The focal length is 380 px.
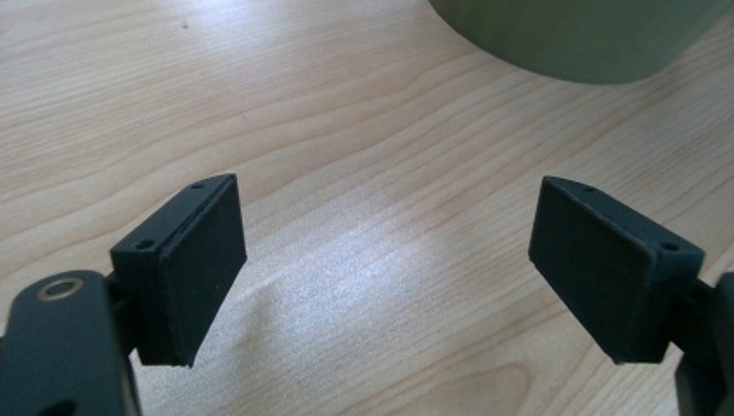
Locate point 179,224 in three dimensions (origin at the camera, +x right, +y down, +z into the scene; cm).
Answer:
(-3.7, 0.3, 7.4)

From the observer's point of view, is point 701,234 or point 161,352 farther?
point 701,234

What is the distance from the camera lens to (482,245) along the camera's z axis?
0.470ft

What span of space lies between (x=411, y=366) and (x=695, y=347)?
0.243ft

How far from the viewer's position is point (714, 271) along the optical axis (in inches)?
5.80

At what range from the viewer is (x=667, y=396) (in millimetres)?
122

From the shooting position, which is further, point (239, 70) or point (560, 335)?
point (239, 70)

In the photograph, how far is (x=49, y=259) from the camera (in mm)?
124

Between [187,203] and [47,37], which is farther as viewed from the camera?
[47,37]

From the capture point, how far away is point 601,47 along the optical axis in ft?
0.586

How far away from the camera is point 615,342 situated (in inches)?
3.01

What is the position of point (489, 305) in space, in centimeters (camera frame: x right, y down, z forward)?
(4.3, 3.4, 13.2)

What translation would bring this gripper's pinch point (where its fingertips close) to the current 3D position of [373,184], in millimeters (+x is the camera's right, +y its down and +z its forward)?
(-2, -5, 45)

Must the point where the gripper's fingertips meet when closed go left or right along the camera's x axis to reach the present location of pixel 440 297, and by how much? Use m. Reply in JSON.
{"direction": "right", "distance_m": 0.021}

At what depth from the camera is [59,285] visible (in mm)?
66

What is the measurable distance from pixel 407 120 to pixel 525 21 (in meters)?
0.077

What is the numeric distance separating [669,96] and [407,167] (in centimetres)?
15.7

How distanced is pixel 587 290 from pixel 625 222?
1.8cm

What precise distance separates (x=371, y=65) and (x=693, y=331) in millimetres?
163

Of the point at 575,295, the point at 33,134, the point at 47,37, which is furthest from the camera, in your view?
the point at 47,37

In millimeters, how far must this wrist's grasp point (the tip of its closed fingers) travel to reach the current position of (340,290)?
42

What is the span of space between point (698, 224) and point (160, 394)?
0.698 feet

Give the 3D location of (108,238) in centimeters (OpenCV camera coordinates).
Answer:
(-9.0, 1.1, 13.0)

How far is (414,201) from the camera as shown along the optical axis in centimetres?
15.0

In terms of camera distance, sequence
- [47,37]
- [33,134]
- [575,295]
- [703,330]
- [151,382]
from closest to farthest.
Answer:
[703,330], [575,295], [151,382], [33,134], [47,37]

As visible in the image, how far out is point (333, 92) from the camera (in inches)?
6.92

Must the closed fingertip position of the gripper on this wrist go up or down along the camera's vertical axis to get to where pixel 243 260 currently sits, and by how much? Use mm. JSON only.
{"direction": "down", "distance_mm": 19}
